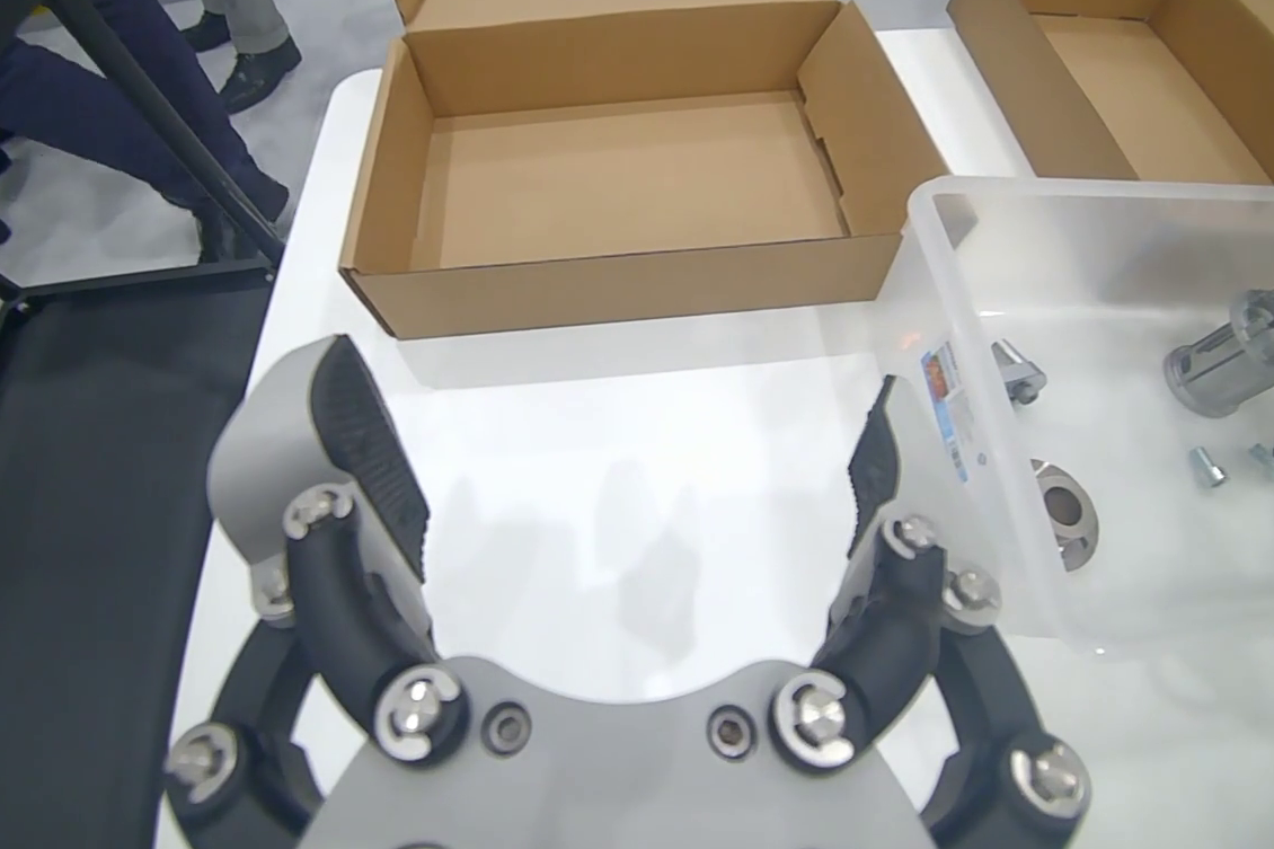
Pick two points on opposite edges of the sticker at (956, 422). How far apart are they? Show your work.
True span ≈ 5.1 cm
Edge pixels: (934, 351), (969, 463)
Span in pixels = √((969 − 934)² + (463 − 351)²) = 117 px
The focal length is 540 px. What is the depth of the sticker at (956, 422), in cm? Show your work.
Distance = focal length × true span ÷ span in pixels = 540 × 5.1 ÷ 117 = 23.5 cm
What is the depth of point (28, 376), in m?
0.505
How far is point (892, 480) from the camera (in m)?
0.096
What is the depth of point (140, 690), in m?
0.350
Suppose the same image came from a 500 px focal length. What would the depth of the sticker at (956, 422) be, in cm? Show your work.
Distance = focal length × true span ÷ span in pixels = 500 × 5.1 ÷ 117 = 21.8 cm
